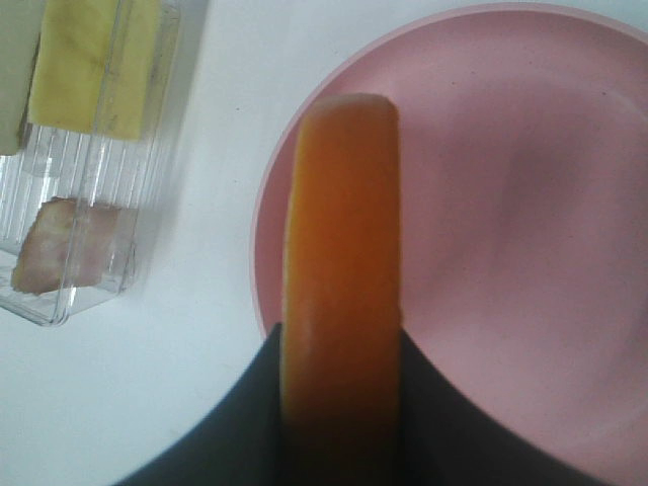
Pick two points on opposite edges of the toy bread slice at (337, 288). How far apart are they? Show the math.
Physical size ~ 1.8 cm
Opposite edges: (284, 287), (398, 290)
Apparent size = sqrt((398 - 284)**2 + (290 - 287)**2) = 114 px
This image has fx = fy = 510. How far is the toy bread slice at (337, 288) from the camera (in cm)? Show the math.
Depth = focal length * physical size / apparent size = 510 * 1.8 / 114 = 8.1 cm
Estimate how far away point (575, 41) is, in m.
0.207
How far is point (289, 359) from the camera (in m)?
0.080
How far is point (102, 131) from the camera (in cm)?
25.0
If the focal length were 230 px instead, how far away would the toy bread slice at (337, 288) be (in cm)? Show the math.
Depth = focal length * physical size / apparent size = 230 * 1.8 / 114 = 3.6 cm
